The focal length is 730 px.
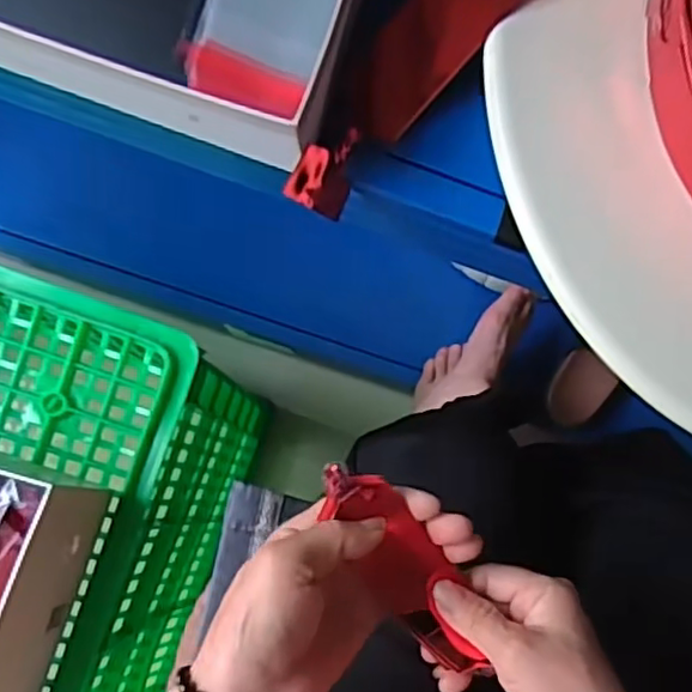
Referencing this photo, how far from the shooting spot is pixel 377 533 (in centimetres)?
33.1

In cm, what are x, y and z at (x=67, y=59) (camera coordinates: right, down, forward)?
(-11.1, -11.4, 37.8)

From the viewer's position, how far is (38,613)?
1.741ft

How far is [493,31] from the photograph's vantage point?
0.388 metres

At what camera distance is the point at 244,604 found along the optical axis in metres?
0.300

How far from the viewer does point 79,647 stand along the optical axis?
59.3 cm

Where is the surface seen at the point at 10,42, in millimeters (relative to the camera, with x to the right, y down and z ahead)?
(-134, -119, 379)

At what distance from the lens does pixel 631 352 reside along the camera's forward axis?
0.346 meters

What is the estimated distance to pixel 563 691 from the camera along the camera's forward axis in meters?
0.303

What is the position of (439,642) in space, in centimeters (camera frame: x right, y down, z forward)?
(4.9, 15.6, 35.8)

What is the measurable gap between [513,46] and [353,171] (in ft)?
0.322

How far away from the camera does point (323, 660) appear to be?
321 mm

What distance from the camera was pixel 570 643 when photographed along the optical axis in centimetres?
31.9
